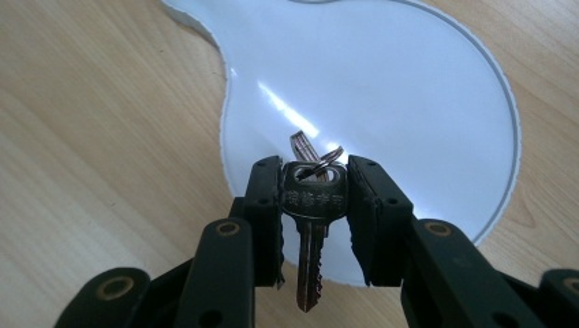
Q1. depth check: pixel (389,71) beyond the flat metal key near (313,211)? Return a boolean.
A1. True

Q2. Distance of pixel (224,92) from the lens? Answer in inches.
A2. Roughly 7.4 inches

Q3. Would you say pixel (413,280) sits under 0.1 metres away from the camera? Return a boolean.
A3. True

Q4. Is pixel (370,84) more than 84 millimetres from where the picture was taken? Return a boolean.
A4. True

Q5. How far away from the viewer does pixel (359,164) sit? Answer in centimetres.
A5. Roughly 9.7 centimetres

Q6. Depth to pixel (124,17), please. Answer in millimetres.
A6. Roughly 194 millimetres

